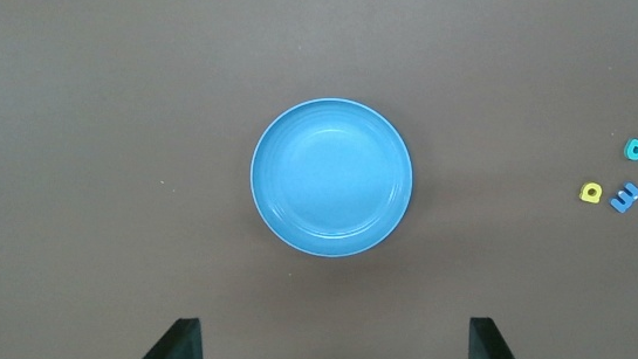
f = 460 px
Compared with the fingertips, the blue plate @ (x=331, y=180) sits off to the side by 0.033 m to the left.
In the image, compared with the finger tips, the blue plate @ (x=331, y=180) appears higher.
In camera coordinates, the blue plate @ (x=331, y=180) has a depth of 0.573 m.
